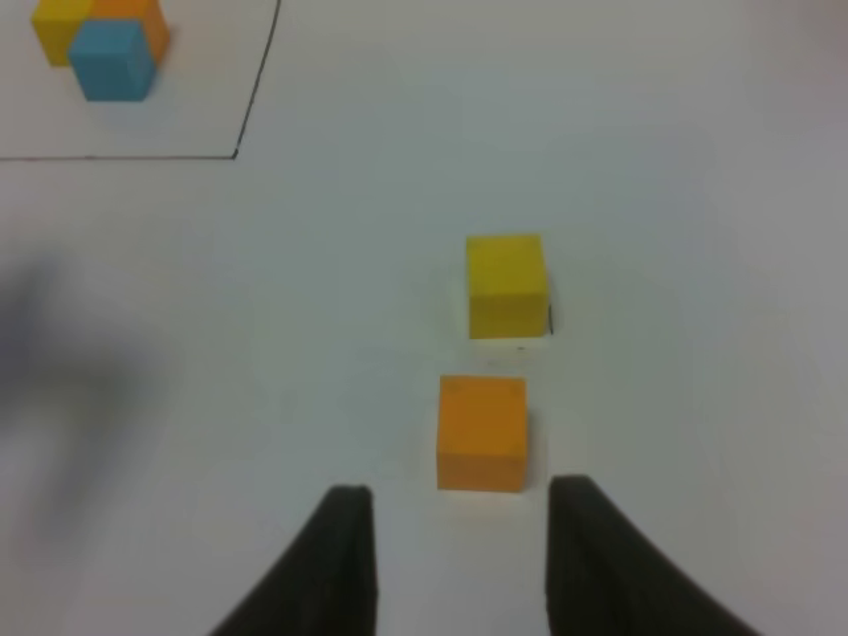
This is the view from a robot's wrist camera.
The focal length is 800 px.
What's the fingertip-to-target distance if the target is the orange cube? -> ~243 mm
